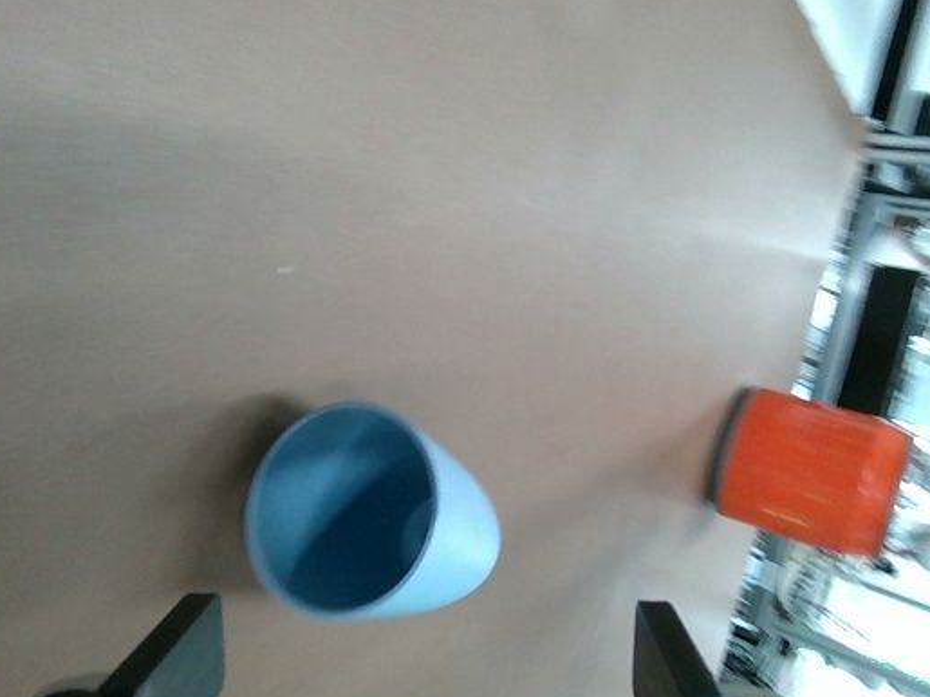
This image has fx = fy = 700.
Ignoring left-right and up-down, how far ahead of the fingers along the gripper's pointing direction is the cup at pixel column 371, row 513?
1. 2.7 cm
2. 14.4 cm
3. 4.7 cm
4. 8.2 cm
2

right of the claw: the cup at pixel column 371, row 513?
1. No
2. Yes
1

